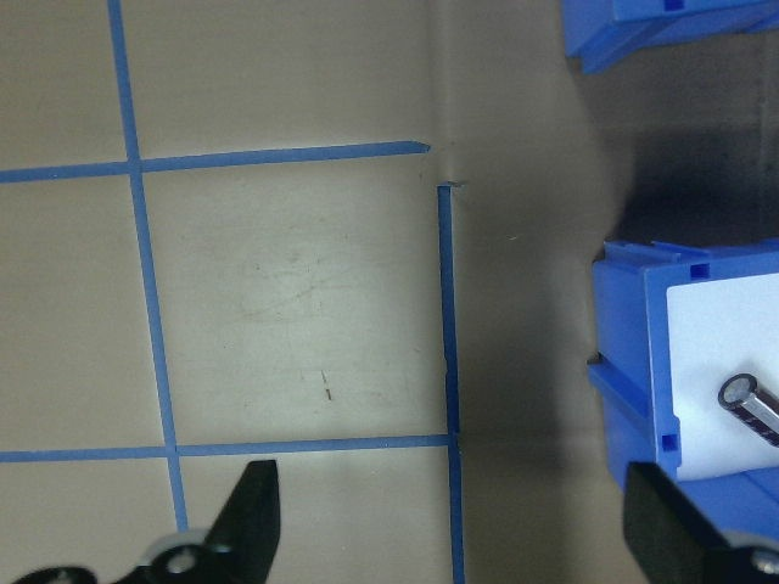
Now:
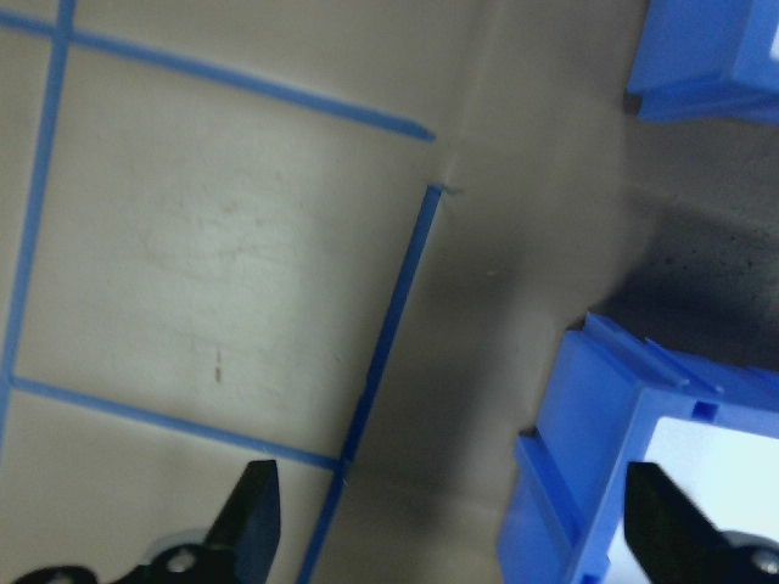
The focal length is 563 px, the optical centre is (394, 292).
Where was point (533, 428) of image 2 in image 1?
[598, 354]
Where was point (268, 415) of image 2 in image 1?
[376, 415]
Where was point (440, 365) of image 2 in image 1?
[500, 327]
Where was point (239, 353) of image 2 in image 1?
[337, 371]
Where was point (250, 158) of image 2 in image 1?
[297, 215]
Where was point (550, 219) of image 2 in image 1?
[545, 178]
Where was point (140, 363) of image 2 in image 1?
[263, 404]
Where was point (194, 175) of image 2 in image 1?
[260, 243]
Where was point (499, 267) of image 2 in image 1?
[519, 230]
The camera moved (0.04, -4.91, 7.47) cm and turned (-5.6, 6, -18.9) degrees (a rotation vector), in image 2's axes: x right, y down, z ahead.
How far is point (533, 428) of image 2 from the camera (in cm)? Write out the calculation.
Match in image 1: (598, 354)
Lens distortion: small
Corrected for the turn = (598, 354) rotated by (5.6, -6, 18.9) degrees = (512, 349)
Shift in y = 349 - 428 = -79 px
Pixels from centre = 349 - 292 = 57 px
Depth = (focal length * move down - pixels from centre * move ahead) / shift = (563 * (-4.91) - 57 * 7.47) / (-79) = (-2764.33 - 425.79) / (-79) = -3190.12 / (-79) = 40.4 cm
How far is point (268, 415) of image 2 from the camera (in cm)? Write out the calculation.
Match in image 1: (376, 415)
Lens distortion: small
Corrected for the turn = (376, 415) rotated by (5.6, -6, 18.9) degrees = (288, 338)
Shift in y = 338 - 415 = -77 px
Pixels from centre = 338 - 292 = 46 px
Depth = (focal length * move down - pixels from centre * move ahead) / shift = (563 * (-4.91) - 46 * 7.47) / (-77) = (-2764.33 - 343.62) / (-77) = -3107.95 / (-77) = 40.4 cm
